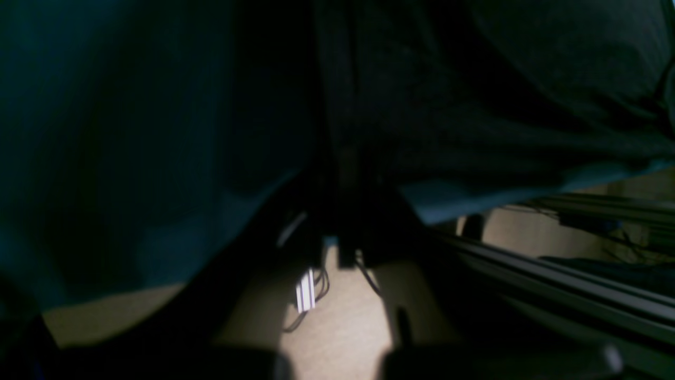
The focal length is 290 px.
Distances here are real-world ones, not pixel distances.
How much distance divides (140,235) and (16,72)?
6.4 centimetres

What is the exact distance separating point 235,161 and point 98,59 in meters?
0.06

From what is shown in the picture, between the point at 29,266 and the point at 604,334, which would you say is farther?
the point at 604,334

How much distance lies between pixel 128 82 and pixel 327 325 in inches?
41.69

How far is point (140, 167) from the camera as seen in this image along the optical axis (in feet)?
0.35

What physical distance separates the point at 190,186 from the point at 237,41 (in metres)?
0.06

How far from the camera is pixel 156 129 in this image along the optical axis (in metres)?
0.11

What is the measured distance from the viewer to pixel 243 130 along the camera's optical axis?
12.2 cm

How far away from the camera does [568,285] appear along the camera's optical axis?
0.845 feet

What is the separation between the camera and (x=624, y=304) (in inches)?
8.91

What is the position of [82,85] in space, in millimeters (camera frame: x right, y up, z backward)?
(-89, 37, -96)

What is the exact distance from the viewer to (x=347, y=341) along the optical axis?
3.541 ft

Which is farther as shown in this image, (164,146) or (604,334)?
(604,334)

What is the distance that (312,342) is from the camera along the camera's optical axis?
1.01 metres

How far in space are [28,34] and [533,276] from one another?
367 mm

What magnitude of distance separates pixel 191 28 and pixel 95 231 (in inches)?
3.30

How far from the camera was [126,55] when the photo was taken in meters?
0.10

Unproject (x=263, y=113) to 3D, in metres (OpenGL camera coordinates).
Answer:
(-0.035, 0.035, -0.125)

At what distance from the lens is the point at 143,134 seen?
106 mm

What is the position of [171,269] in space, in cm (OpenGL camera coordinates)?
(-7.1, -3.2, -11.7)

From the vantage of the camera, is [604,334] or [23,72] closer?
[23,72]
